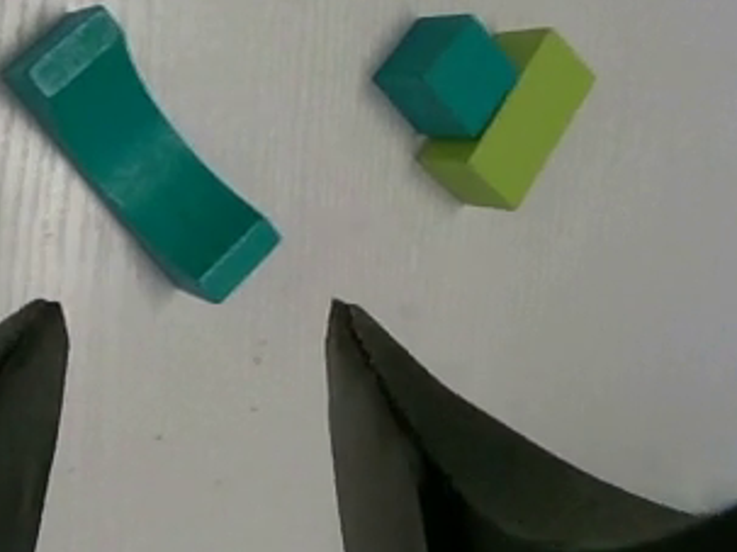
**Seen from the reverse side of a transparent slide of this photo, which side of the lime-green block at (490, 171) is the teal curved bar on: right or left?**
right

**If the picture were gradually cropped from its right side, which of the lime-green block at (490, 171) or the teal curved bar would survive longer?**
the teal curved bar

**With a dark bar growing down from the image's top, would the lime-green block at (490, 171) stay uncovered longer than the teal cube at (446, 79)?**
yes

